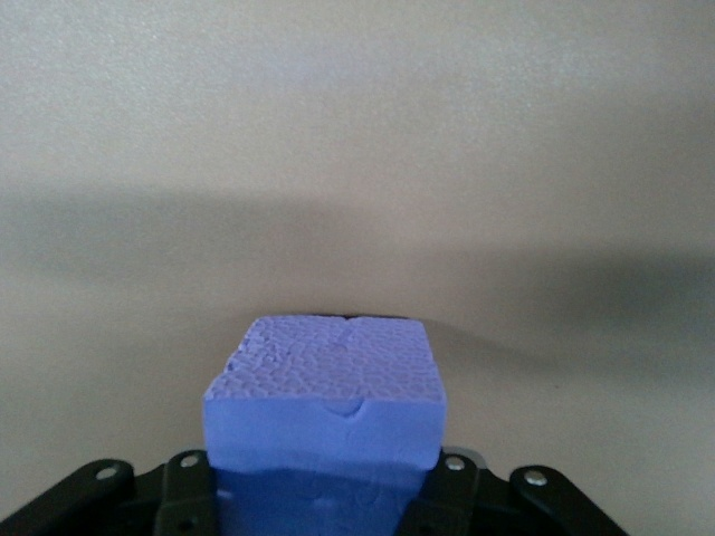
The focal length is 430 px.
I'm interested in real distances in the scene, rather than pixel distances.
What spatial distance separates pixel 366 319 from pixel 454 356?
0.038m

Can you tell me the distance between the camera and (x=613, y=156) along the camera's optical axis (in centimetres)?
14.5

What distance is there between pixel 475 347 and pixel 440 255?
0.126 ft

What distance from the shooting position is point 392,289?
15.8 cm

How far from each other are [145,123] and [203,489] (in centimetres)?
11.7

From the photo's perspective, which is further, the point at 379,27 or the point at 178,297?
the point at 178,297

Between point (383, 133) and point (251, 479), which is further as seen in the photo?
point (383, 133)

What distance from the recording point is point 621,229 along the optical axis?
0.150m

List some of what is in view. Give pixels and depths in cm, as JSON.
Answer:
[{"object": "purple block", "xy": [325, 391], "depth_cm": 10.2}]

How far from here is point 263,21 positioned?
0.452ft

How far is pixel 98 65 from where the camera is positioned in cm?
14.2

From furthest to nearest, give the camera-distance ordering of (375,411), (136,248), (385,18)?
(136,248) > (385,18) > (375,411)

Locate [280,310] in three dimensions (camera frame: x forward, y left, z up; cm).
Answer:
(16.1, 3.0, -1.4)

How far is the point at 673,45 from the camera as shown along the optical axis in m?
0.136

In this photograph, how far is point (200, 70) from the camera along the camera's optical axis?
0.465 feet

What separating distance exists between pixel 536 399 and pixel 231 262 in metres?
0.127

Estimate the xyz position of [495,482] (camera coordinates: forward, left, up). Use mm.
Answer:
(114, -36, -56)

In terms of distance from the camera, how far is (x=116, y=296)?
162 millimetres
